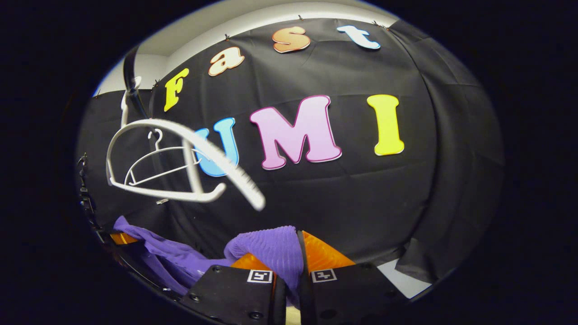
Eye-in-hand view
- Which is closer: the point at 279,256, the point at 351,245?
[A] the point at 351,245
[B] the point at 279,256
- B
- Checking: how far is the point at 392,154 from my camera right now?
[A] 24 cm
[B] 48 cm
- B
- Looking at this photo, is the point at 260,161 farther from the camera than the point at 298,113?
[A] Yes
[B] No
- A
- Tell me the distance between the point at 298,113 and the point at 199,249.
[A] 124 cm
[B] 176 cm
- A
